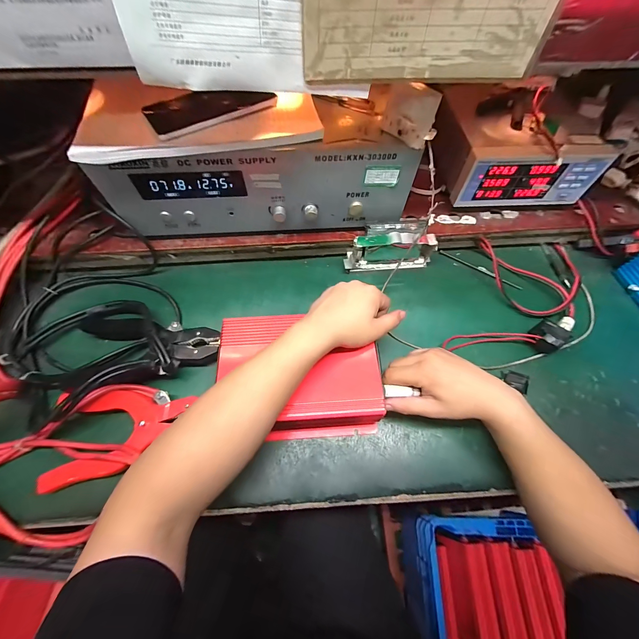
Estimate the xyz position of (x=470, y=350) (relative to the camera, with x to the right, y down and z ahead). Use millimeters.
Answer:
(234, 48, 436)

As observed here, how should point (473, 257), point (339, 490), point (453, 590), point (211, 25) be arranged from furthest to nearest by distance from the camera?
point (453, 590)
point (473, 257)
point (339, 490)
point (211, 25)

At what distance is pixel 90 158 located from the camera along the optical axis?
0.327 m

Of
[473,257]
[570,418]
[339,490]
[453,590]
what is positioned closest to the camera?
[339,490]

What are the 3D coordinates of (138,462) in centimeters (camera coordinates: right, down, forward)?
(-17.0, 13.4, 26.4)

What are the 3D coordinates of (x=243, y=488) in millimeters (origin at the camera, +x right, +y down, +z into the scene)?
(-94, 210, 351)

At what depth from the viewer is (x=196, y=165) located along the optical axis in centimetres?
35.4

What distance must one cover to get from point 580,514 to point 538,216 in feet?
1.468

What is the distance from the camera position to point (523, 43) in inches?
9.91

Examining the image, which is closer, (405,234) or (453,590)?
(405,234)

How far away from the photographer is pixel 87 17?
218mm

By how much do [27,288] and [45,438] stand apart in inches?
9.66

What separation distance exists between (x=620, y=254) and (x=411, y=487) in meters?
0.547

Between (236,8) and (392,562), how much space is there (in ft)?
3.783

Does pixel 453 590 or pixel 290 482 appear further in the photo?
pixel 453 590

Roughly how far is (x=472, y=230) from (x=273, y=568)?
0.658 meters

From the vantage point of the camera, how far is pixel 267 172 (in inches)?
14.56

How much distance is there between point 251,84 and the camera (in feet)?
0.860

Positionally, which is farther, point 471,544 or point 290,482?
point 471,544

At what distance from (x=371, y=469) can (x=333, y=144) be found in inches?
16.38

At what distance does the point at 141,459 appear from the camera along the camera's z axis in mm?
264

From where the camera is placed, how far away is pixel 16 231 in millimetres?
439

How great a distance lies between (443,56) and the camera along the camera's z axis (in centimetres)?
25.8
